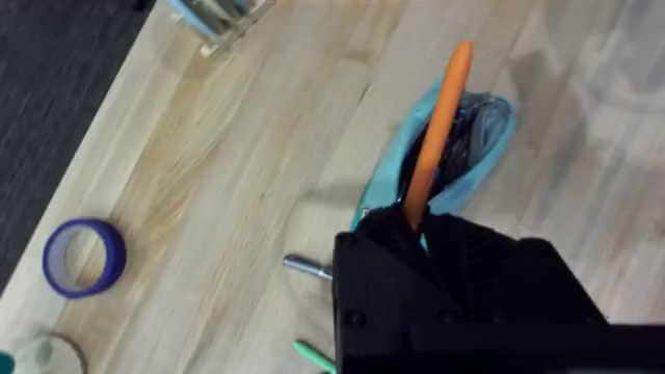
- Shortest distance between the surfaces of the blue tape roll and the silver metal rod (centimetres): 20.3
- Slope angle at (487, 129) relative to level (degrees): 64
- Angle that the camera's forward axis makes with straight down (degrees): 10
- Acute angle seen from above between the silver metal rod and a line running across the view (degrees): 17
